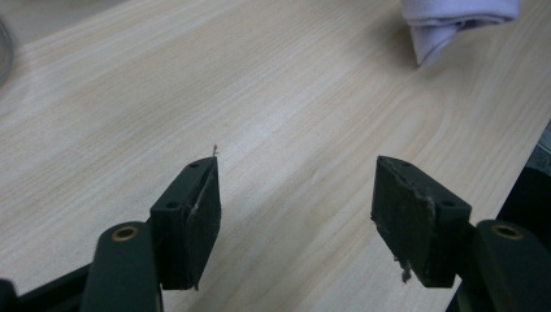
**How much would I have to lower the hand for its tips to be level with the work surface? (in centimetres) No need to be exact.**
2 centimetres.

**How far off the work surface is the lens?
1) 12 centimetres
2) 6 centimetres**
1

